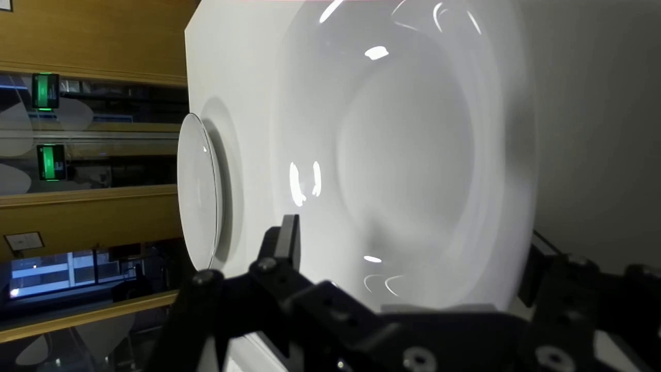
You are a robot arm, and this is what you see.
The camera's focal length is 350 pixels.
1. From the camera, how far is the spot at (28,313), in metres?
It's about 3.972 m away.
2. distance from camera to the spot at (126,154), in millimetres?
Approximately 3191 mm.
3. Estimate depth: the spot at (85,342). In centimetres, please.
I'd say 281.6 cm.
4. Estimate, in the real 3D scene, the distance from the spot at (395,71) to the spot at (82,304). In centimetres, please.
About 543.1 cm.
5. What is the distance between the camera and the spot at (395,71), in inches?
About 8.3 in from the camera.
